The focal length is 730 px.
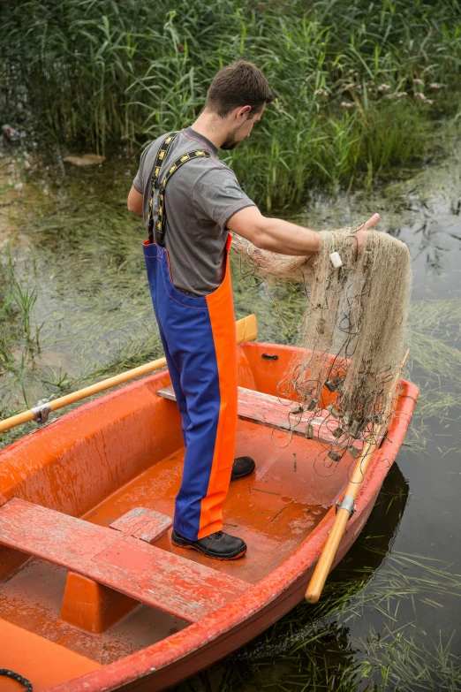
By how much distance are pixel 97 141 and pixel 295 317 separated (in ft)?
12.7

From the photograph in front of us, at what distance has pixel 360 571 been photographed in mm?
3232

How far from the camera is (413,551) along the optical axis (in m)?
3.36

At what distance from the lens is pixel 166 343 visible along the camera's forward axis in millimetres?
2752

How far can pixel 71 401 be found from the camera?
3324 mm

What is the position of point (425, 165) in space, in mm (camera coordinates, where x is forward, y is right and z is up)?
(7496, 1994, 1845)

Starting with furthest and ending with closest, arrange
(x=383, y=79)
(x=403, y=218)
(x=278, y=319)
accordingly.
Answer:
1. (x=383, y=79)
2. (x=403, y=218)
3. (x=278, y=319)

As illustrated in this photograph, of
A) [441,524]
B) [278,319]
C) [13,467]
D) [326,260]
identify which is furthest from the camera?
[278,319]

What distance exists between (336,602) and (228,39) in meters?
5.63

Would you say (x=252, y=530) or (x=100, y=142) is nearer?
(x=252, y=530)

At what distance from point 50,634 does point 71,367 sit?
230cm

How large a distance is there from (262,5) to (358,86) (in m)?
1.31

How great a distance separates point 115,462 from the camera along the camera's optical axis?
3.39m

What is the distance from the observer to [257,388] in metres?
4.03

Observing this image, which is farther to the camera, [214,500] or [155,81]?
[155,81]

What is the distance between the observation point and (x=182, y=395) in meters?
2.87

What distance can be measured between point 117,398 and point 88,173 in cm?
470

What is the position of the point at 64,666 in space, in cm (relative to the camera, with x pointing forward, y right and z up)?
(227, -51, -100)

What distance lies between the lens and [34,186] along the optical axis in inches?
292

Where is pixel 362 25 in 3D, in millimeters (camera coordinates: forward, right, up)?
(7664, 1382, 3357)

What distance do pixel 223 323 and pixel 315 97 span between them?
4.68 m

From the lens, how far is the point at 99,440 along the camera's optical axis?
10.7 ft

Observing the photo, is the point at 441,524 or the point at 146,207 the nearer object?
the point at 146,207
